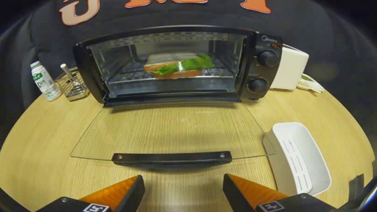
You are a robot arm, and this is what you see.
Find the depth of the point at (105, 196). Measure in millimetres. No need to be exact. Number only. Answer: 87
How far into the scene is the white box at (291, 68), counting from the camera? Measure in millimetres. No need to be exact. Number only. Answer: 315
For the log: distance between the toaster oven door at (169, 132) and the white box at (291, 68)? Measure in millimetres. No need to be exact. Number only. Answer: 344
Tell me the distance between the camera and the toaster oven door at (169, 132). Measure in millimetres. No need to be exact. Number only. Answer: 271
So how far away from us is the food at (179, 66) in this picture? Measure in millimetres. No need to be exact. Number only. Answer: 277
